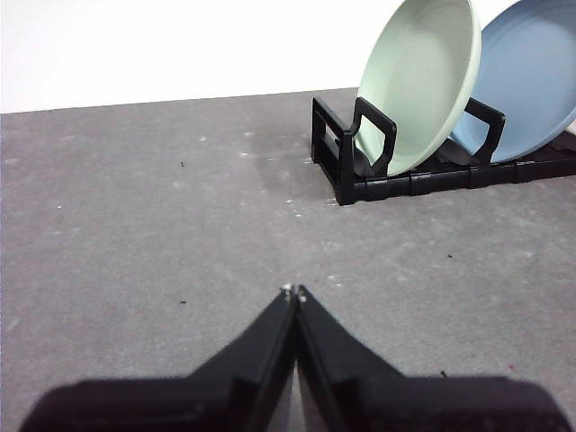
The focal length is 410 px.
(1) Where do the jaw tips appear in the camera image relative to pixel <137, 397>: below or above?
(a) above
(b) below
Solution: (a) above
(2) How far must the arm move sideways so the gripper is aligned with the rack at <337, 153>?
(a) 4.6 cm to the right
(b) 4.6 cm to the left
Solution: (a) 4.6 cm to the right
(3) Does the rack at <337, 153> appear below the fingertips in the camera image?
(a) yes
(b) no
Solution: (b) no
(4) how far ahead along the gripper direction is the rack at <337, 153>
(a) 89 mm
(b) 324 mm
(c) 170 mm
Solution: (b) 324 mm
